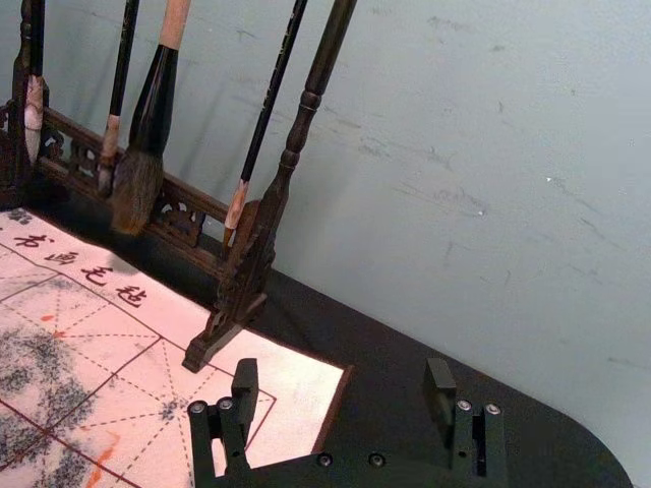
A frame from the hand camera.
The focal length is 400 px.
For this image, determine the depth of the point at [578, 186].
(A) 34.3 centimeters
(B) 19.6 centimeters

(A) 34.3 centimeters

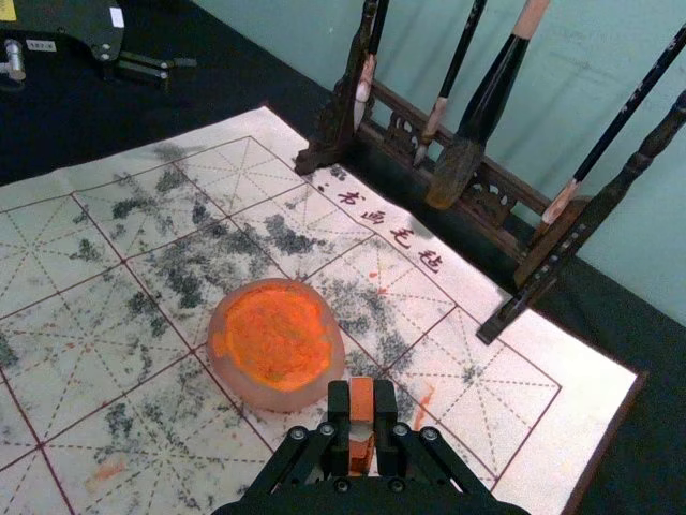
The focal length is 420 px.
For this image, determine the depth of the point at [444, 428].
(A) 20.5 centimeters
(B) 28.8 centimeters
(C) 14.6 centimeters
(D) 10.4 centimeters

(B) 28.8 centimeters

